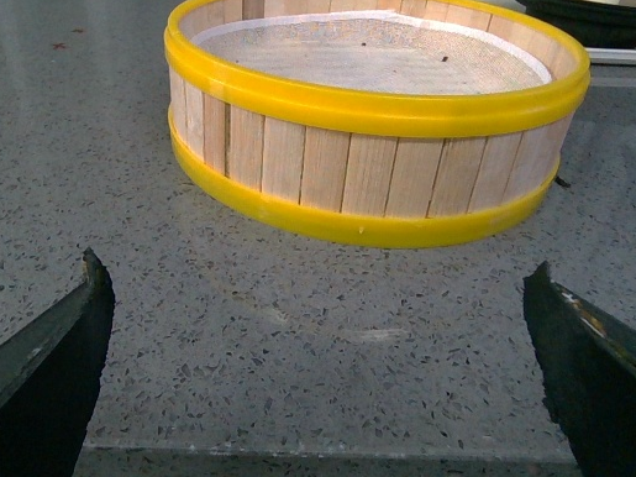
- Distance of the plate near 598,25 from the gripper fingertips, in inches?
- ~17.5 inches.
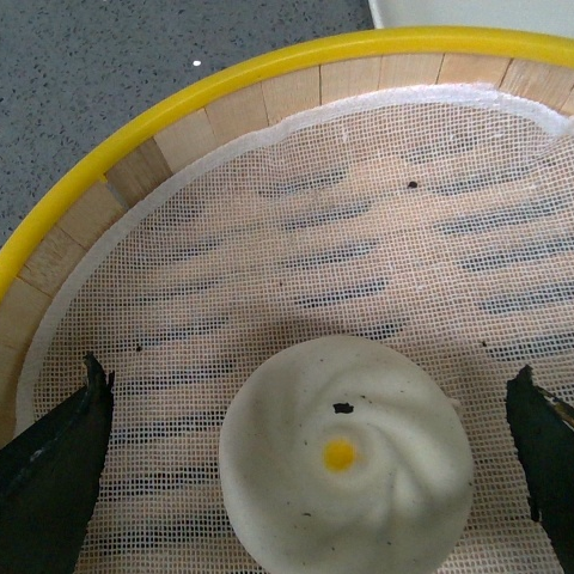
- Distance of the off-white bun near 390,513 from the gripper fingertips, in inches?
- ~1.1 inches.
